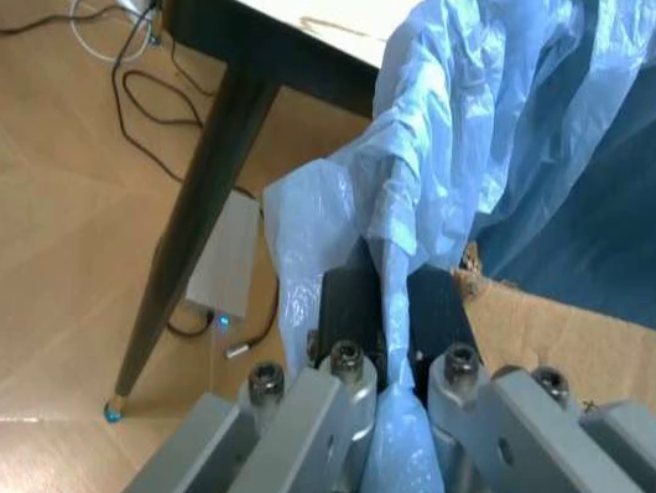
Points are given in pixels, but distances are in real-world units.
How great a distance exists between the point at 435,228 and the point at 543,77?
0.270 ft

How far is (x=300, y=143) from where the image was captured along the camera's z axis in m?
1.265

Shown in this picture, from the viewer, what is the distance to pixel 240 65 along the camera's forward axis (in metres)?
0.263

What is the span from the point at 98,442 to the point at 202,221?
0.510m

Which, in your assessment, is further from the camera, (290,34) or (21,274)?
(21,274)

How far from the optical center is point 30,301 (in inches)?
30.76

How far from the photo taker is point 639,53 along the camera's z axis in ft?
0.497

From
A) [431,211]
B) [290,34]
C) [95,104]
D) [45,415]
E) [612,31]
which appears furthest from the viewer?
[95,104]

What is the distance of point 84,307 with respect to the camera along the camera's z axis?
82.0 cm

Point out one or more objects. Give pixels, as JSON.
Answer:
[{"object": "cardboard box", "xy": [647, 369]}]

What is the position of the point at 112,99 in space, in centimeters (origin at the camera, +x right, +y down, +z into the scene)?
(-52.7, -26.9, 100.9)

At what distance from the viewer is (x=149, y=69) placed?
43.03 inches

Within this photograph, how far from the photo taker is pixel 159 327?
571 mm

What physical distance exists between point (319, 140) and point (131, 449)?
0.844 meters

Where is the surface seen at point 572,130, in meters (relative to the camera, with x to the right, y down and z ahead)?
(0.106, -0.038, 0.168)

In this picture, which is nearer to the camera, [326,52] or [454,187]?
[454,187]

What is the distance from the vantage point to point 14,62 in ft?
3.052

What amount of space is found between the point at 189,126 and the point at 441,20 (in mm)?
1061
